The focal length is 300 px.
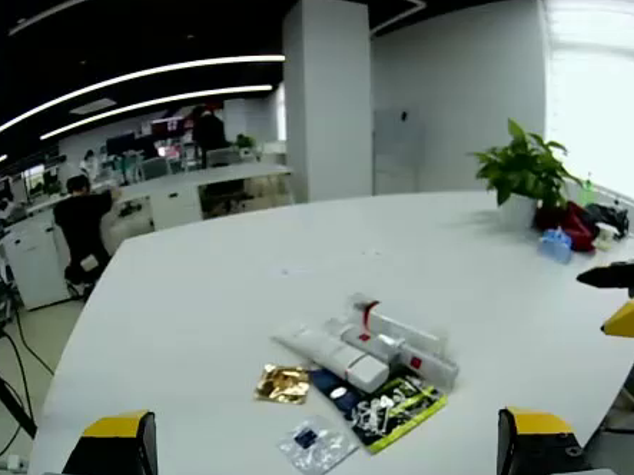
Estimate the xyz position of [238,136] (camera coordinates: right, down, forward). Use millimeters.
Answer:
(-1534, -2035, 5652)

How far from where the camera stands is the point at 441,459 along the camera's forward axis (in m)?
0.223

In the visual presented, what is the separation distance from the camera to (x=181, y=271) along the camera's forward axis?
68.0 cm

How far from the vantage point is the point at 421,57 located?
2735 mm

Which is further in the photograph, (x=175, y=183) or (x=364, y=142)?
(x=364, y=142)

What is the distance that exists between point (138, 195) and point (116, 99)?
3.985m

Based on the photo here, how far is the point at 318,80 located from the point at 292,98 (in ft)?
1.249

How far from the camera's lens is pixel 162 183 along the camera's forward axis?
2627 millimetres

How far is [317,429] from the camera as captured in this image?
274 mm

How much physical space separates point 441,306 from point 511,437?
45.3 cm

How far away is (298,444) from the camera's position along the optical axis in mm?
257

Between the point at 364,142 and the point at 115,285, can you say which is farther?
the point at 364,142

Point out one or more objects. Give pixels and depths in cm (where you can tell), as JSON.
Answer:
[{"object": "potted plant", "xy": [528, 170], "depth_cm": 81.8}, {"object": "gold foil packet", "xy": [282, 385], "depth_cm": 34.0}, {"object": "dark green-printed sachet", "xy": [402, 414], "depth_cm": 28.2}, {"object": "clear packet", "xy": [317, 447]}, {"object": "white table", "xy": [262, 278], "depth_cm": 62.4}]

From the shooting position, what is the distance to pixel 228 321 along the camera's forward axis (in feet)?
1.577

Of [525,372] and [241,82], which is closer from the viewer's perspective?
[525,372]

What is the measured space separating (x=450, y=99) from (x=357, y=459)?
10.155ft

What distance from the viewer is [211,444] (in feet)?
0.834

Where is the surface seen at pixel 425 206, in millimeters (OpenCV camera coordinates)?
(440, -135, 1181)
